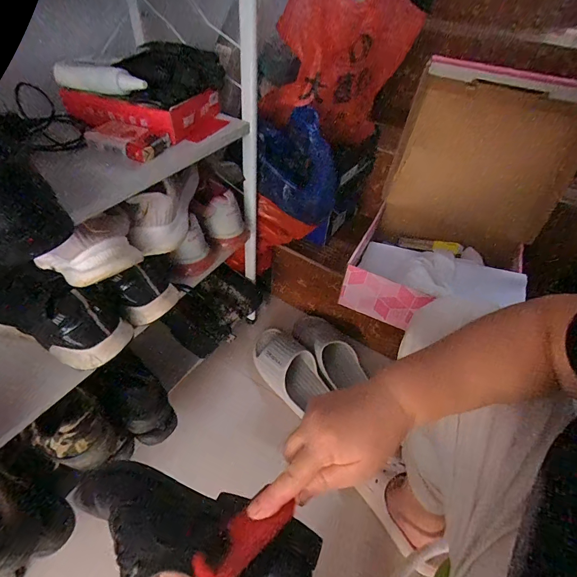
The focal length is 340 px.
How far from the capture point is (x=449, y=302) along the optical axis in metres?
0.445

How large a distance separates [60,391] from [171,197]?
0.293 meters

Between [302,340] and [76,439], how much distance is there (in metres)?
0.466

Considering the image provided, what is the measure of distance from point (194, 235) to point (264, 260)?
255mm

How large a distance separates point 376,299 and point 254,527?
1.546ft

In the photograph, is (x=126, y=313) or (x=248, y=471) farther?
(x=248, y=471)

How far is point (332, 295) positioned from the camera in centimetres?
82.7

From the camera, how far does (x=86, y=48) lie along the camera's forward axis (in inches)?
21.53

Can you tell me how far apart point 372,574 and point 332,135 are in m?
0.748

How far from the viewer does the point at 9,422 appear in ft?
1.366

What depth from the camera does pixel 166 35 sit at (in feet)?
1.676

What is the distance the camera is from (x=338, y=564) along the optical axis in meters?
0.557

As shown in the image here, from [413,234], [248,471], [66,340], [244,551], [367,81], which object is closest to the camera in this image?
[244,551]

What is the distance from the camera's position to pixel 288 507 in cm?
25.7

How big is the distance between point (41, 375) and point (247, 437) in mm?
391

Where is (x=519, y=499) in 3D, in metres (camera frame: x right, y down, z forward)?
(0.221, 0.202, 0.328)

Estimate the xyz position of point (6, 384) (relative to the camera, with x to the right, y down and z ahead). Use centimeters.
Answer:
(-36.2, 12.4, 44.0)

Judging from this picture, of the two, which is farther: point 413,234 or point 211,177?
point 413,234

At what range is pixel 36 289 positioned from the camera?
39.9 centimetres

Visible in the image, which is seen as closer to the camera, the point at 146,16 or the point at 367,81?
the point at 146,16

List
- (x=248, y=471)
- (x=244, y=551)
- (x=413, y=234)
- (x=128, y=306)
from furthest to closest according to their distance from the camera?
(x=413, y=234), (x=248, y=471), (x=128, y=306), (x=244, y=551)

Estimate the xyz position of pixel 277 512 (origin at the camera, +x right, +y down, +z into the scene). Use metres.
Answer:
(-0.008, 0.166, 0.254)

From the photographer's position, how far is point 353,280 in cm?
64.6
